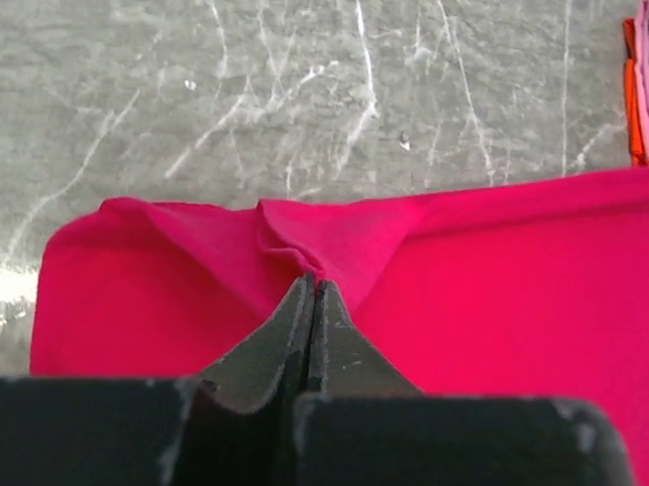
<question>Depth difference? the surface at <195, 300> vs. the surface at <454, 443>. A rough figure will do.</question>
<answer>28 centimetres</answer>
<question>How much is the distance from the surface at <430, 193> to the surface at <530, 364>? A rough figure will do.</question>
<answer>17 centimetres</answer>
<question>Work out how far the surface at <278, 173> is from the camera's viewpoint. A rough figure will do.</question>
<answer>37 centimetres</answer>
<question>Which has the lower depth value, the surface at <430, 193> or the surface at <153, 145>?</question>
<answer>the surface at <153, 145></answer>
